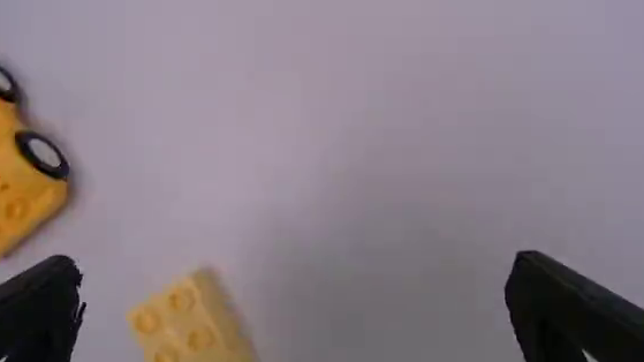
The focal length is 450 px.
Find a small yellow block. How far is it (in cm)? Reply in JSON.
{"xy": [188, 332], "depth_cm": 18.1}
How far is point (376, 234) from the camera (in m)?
0.197
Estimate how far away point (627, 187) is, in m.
0.188
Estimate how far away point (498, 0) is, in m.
0.210
